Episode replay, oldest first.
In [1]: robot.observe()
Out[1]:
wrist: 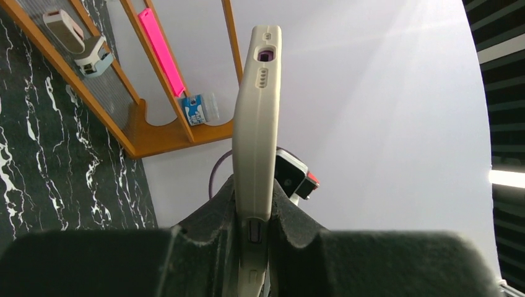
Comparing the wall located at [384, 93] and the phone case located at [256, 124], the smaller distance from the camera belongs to the phone case.
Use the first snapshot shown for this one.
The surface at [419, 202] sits 758 mm from the camera.
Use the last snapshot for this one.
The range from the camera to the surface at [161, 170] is 731 mm.
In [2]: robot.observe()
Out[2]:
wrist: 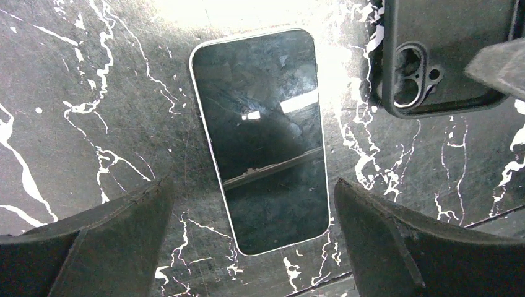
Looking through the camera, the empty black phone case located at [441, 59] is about 169 mm away.
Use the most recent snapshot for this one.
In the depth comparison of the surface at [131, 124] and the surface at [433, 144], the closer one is the surface at [131, 124].
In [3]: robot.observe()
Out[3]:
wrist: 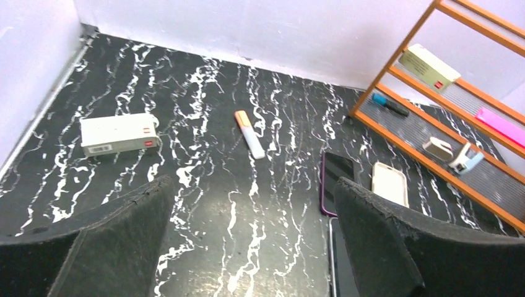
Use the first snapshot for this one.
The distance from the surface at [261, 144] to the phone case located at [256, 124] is 6 mm.
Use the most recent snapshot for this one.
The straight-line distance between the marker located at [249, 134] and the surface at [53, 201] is 339 mm.
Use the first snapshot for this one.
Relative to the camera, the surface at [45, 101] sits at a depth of 381 mm.
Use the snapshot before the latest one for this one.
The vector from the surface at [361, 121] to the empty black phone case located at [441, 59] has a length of 62 mm.
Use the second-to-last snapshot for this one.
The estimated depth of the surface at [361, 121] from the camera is 181 mm.
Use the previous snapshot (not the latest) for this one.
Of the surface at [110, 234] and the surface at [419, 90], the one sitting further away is the surface at [419, 90].
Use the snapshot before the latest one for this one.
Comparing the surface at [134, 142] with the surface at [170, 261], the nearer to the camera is the surface at [134, 142].
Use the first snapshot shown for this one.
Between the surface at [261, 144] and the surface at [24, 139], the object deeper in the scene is the surface at [24, 139].
